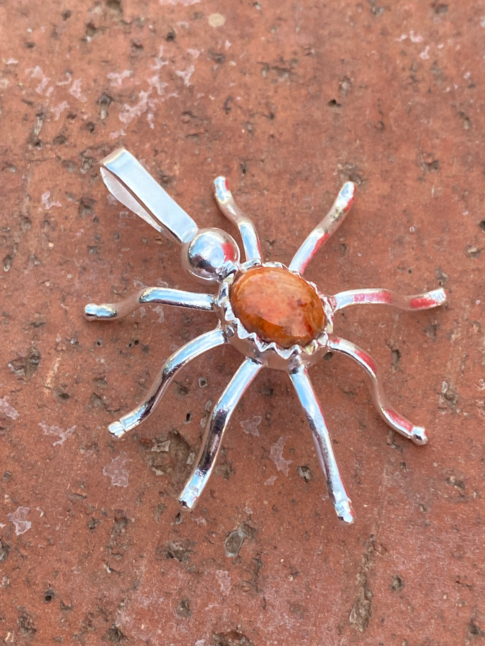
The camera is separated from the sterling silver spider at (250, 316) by 8 centimeters.
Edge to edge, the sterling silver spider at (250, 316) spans 3 centimeters.
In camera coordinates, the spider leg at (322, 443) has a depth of 8 centimeters.
